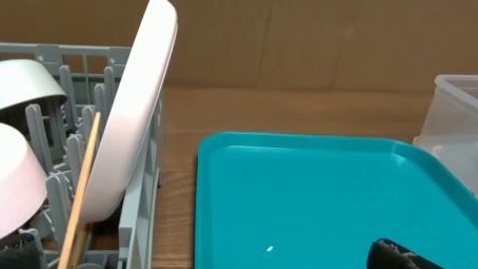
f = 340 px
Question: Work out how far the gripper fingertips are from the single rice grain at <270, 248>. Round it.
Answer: 23 centimetres

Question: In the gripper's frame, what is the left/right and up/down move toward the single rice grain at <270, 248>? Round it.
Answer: right 6 centimetres and down 16 centimetres

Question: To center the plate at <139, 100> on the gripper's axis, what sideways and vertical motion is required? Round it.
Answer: left 3 centimetres and up 1 centimetre

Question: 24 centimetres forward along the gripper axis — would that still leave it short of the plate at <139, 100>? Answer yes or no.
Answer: no

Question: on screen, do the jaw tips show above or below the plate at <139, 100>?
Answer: below

